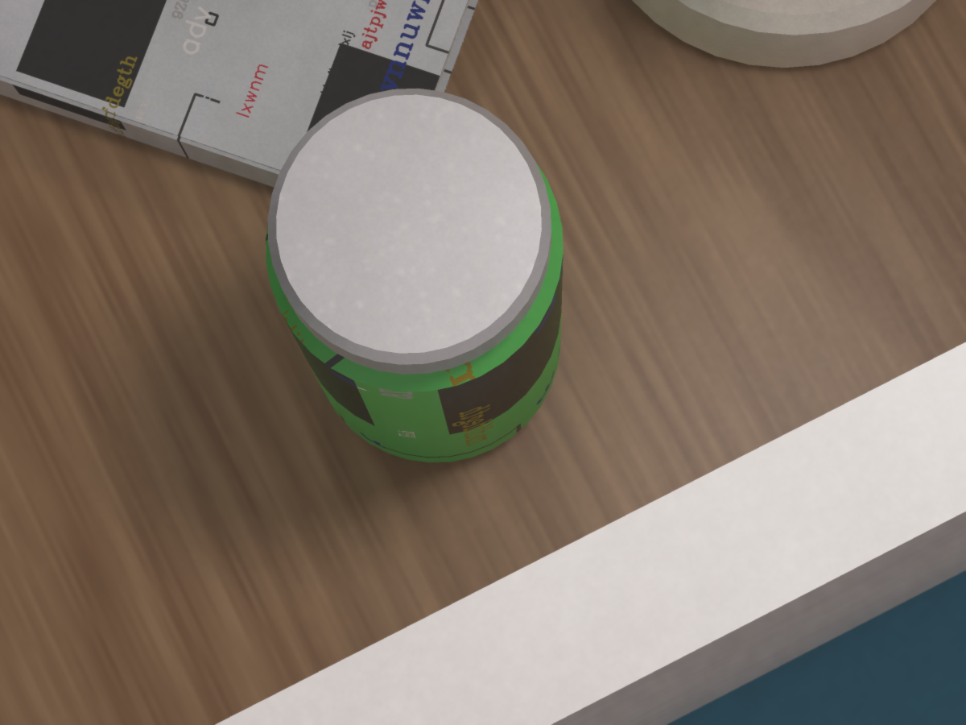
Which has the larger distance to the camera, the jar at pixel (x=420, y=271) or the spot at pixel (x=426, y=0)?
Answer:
The spot at pixel (x=426, y=0).
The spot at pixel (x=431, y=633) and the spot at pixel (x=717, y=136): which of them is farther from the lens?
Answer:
The spot at pixel (x=717, y=136).
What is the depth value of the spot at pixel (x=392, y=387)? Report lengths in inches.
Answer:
~19.6 inches.
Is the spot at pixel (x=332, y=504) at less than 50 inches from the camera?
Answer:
Yes.
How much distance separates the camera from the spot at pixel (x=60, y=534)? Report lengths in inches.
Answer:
~23.9 inches.
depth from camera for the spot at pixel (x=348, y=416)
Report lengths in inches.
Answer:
~22.7 inches.
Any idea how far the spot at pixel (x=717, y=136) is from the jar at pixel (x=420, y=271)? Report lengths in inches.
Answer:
~6.5 inches.
